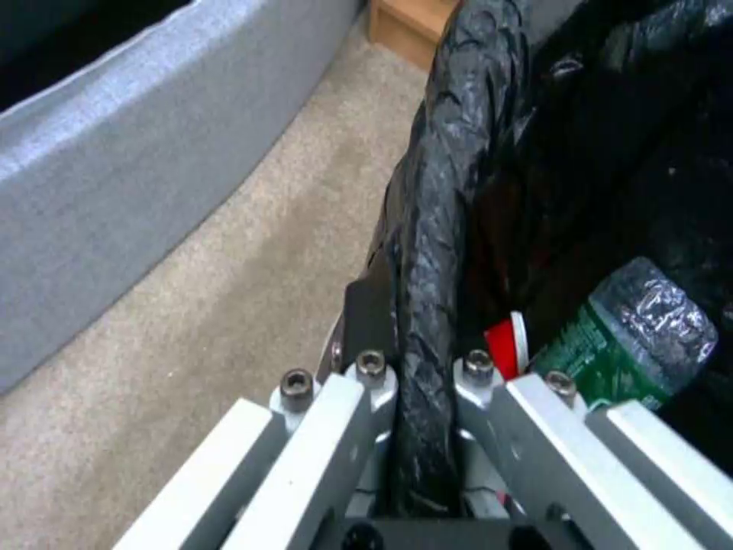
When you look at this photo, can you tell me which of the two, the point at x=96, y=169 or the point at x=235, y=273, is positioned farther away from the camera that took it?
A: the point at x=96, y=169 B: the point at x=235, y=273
B: the point at x=235, y=273

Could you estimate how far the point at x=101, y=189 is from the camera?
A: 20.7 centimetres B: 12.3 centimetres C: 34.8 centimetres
C: 34.8 centimetres

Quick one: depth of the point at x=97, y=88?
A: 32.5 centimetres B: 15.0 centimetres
A: 32.5 centimetres

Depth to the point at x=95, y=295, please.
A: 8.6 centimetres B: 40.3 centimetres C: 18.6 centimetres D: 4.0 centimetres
B: 40.3 centimetres

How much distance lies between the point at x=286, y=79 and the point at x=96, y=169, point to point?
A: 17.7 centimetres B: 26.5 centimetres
B: 26.5 centimetres

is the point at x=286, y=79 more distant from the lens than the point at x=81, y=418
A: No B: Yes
B: Yes

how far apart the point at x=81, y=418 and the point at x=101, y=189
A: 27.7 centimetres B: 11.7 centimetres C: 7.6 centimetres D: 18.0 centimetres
D: 18.0 centimetres

